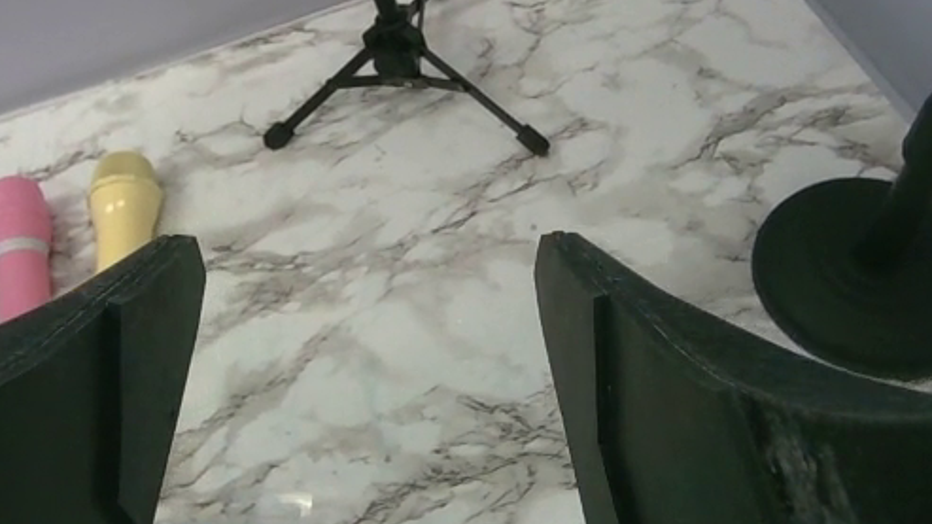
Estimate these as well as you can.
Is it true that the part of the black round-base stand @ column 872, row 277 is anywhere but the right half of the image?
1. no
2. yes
1
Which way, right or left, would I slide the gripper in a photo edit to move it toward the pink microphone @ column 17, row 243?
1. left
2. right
1
